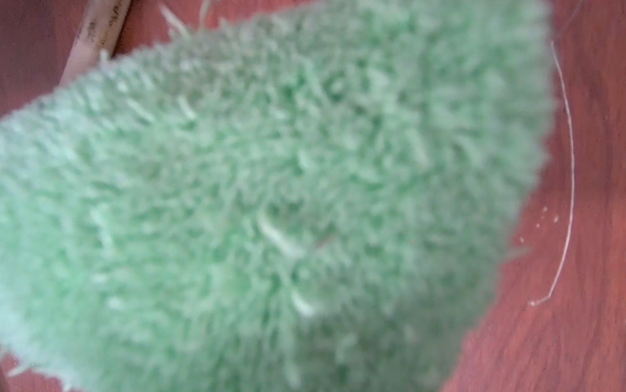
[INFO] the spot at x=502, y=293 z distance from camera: 16.2 cm
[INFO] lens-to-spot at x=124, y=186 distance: 4.6 cm
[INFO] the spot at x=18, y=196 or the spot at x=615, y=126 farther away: the spot at x=615, y=126
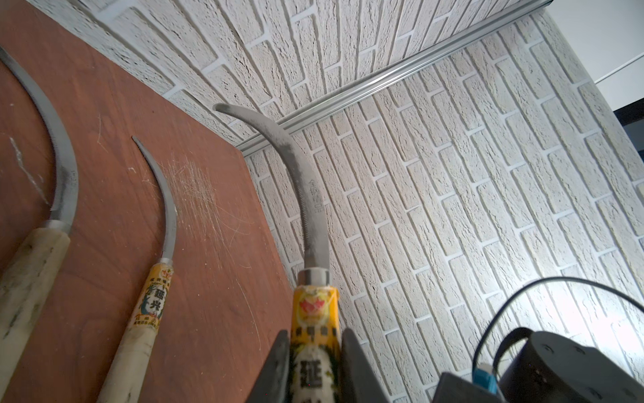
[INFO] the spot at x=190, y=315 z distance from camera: 26.1 cm
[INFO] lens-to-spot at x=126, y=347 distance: 17.3 cm
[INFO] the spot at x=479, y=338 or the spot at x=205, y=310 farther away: the spot at x=479, y=338
